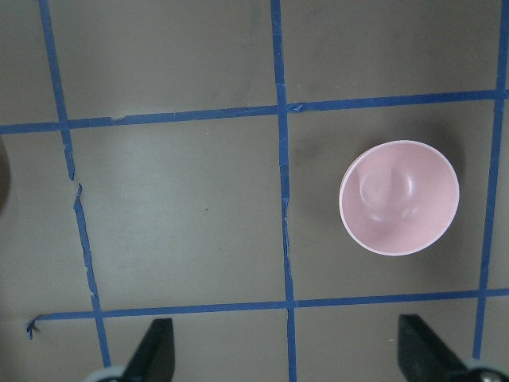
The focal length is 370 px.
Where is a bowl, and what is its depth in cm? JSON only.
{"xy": [400, 189], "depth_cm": 41.5}
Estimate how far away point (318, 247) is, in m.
0.438
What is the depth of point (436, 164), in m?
0.369
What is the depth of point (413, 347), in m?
0.131
